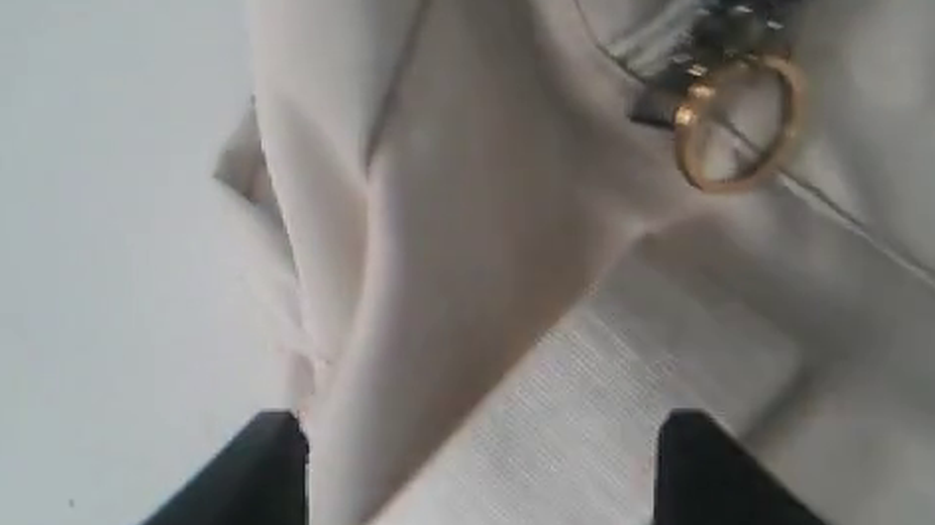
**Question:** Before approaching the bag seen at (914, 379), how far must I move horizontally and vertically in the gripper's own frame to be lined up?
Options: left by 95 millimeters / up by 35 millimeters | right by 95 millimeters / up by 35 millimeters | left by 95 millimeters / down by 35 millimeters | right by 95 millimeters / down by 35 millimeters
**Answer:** right by 95 millimeters / down by 35 millimeters

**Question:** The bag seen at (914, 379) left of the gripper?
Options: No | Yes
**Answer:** No

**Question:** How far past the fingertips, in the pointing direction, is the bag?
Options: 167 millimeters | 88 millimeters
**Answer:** 88 millimeters

